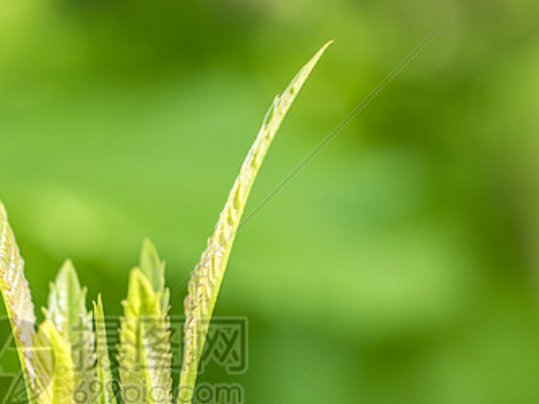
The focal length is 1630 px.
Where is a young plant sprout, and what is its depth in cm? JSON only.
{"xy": [91, 395], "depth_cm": 17.1}
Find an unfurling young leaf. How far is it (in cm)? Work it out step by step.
Position in the image: (228, 229)
Opposite edges: (182, 401), (325, 44)
Apparent size = √((325 − 182)² + (401 − 44)²) = 385 px
Real size ≈ 3.8 cm
Depth = focal length × real size / apparent size = 1630 × 3.8 / 385 = 16.1 cm
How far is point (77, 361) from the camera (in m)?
0.165
